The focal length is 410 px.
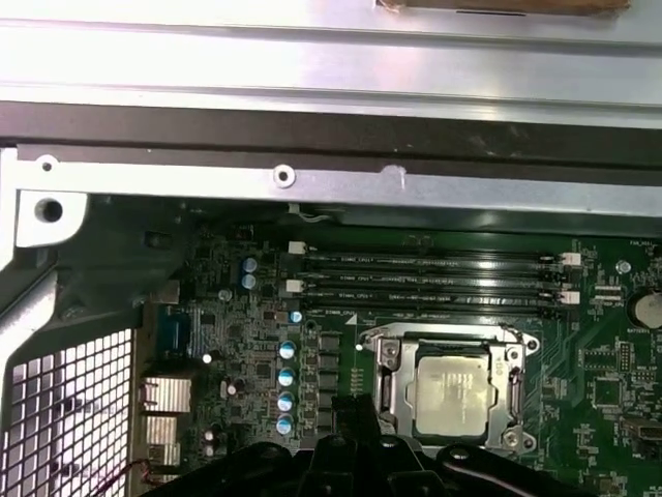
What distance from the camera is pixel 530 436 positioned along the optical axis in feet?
0.76

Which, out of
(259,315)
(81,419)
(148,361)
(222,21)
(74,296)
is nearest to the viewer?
(74,296)

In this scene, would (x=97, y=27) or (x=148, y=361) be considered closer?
(x=148, y=361)

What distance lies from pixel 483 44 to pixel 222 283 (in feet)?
0.73

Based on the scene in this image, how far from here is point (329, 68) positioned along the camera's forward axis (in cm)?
26.1

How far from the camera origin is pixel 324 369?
23.0cm

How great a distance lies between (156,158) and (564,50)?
0.28 meters

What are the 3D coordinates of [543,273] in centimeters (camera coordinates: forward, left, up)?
(23.0, -12.1, -1.2)

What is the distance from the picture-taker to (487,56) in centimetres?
26.1

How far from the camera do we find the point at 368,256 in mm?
233

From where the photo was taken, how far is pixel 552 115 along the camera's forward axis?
0.26 metres

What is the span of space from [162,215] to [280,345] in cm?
10.6

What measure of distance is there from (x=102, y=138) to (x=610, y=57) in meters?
0.31

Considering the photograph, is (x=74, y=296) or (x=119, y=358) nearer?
(x=74, y=296)

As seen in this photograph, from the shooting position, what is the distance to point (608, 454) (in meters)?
0.23

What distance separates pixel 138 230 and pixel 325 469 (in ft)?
0.31

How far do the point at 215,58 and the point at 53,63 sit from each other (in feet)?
0.34

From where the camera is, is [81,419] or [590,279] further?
[590,279]

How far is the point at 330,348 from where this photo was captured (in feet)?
0.74

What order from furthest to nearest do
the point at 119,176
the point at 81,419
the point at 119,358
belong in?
1. the point at 119,358
2. the point at 81,419
3. the point at 119,176

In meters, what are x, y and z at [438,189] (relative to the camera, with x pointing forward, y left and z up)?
(0.085, -0.023, 0.013)

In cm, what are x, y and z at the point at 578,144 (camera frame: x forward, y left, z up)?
(8.5, -5.2, 2.3)

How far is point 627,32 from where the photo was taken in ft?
0.85
